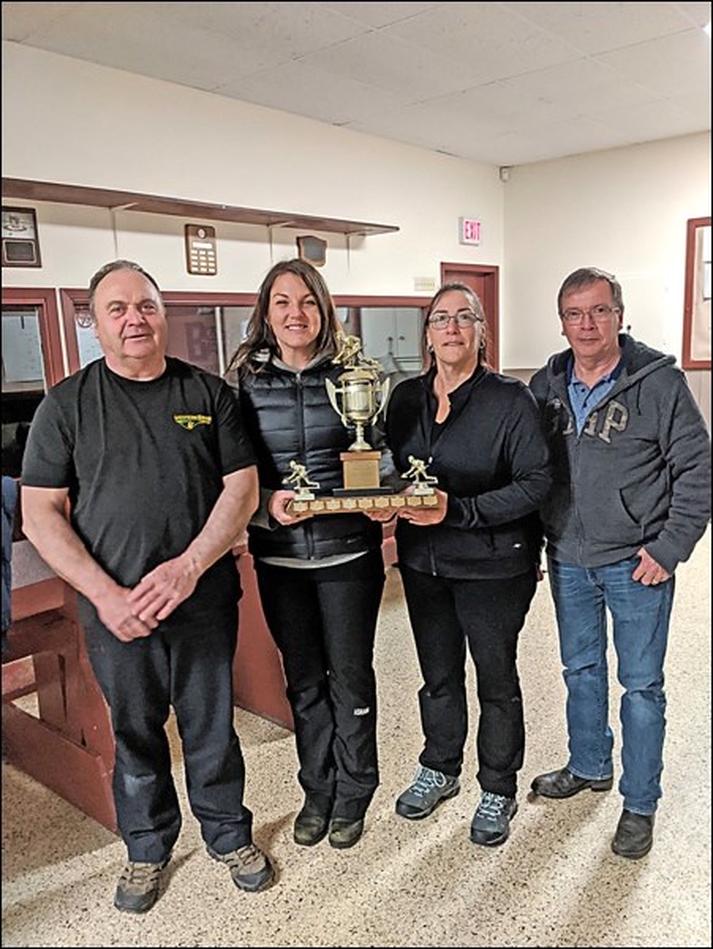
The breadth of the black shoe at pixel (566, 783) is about 0.09 metres.
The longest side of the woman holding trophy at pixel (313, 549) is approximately 1.64 metres.
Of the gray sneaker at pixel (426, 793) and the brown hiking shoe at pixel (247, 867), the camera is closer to the brown hiking shoe.
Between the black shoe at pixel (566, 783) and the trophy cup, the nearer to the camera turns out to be the trophy cup.
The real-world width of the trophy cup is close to 0.47 metres.
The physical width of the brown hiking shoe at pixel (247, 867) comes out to 0.11 metres.
